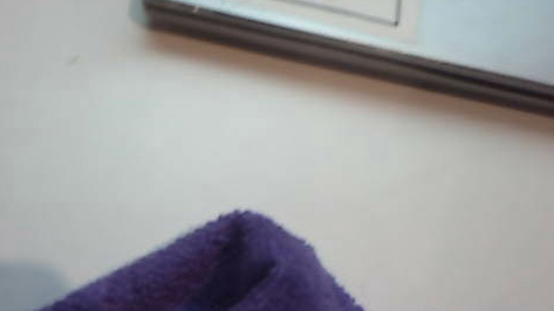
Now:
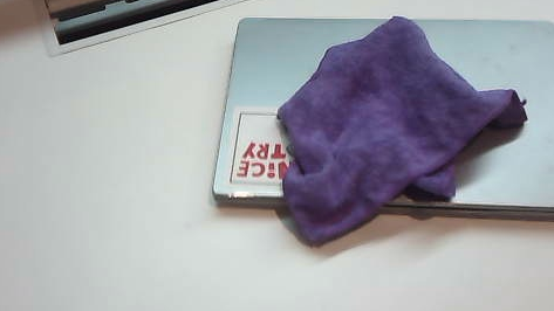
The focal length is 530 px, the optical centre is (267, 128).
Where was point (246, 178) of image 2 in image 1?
out of view
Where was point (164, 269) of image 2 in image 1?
[1, 152]
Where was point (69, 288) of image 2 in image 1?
out of view
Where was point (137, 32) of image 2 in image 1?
out of view
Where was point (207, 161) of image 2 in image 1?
out of view
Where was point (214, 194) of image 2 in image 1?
out of view
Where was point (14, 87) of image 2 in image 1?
out of view
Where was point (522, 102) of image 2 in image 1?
out of view
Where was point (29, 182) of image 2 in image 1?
out of view
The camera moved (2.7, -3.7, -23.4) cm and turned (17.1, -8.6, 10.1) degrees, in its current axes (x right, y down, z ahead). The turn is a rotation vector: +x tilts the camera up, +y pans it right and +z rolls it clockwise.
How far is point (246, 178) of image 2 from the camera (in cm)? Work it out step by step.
Same point in image 1: out of view, so can't triangulate
Depth: about 42.7 cm
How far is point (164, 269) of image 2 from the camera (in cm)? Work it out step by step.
Same point in image 1: (1, 152)
Lens distortion: small
Without the rotation = (1, 152) rotated by (-17.1, 8.6, -10.1) degrees = (102, 352)
Disparity in y = 352 - 269 = 83 px
Pixels from centre = 352 - 128 = 224 px
Depth = (focal length * move down - pixels from centre * move ahead) / disparity = (530 * (-3.7) - 224 * (-23.4)) / 83 = (-1961 - (-5241.6)) / 83 = 3280.6 / 83 = 39.5 cm
